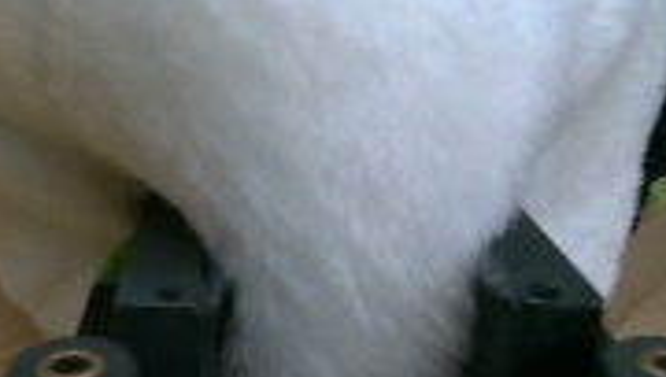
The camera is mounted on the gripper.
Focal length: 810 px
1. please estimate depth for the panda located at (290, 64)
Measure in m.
0.090
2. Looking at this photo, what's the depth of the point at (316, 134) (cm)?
8.3
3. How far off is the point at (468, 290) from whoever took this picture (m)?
0.085
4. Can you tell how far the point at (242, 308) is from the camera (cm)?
8.3
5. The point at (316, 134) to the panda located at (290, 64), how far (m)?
0.011
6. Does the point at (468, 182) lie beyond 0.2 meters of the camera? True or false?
False.
